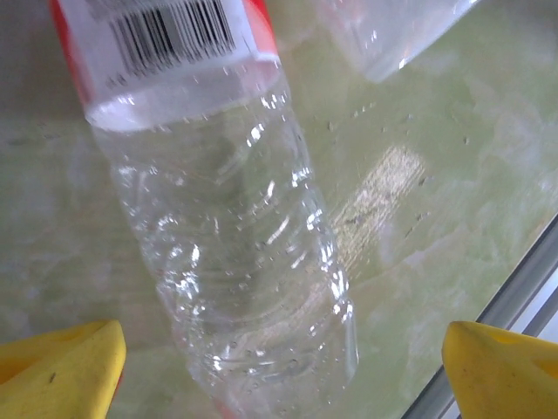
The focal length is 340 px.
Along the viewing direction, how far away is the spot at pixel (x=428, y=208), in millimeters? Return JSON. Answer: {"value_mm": 172}
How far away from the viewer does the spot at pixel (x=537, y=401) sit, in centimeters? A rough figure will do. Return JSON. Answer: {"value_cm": 6}
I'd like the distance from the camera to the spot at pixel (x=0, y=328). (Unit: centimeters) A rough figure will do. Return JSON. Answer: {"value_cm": 14}
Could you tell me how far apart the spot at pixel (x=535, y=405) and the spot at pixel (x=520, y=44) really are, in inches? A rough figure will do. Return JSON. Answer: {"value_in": 7}
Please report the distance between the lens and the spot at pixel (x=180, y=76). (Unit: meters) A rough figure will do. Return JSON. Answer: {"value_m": 0.09}
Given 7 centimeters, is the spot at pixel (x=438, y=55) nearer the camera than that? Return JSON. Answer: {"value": false}
